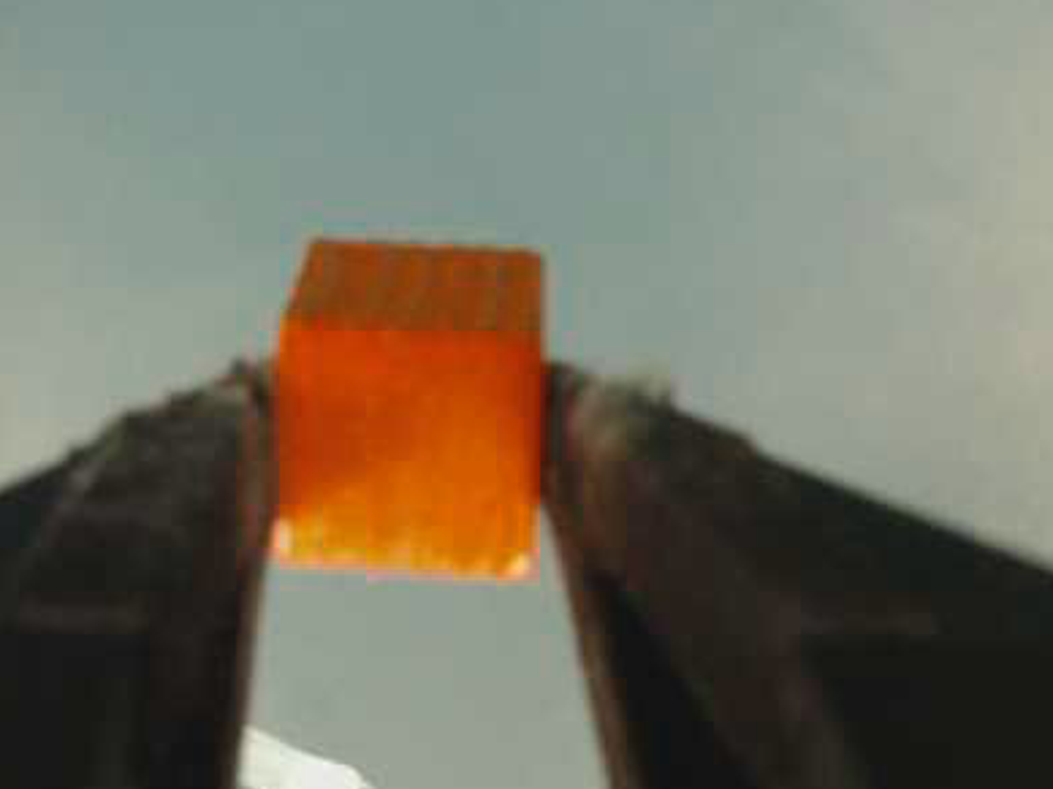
Q1. Could you tell me the width of the orange block located at (411,367)? Roughly is fine.
A1. 2 cm

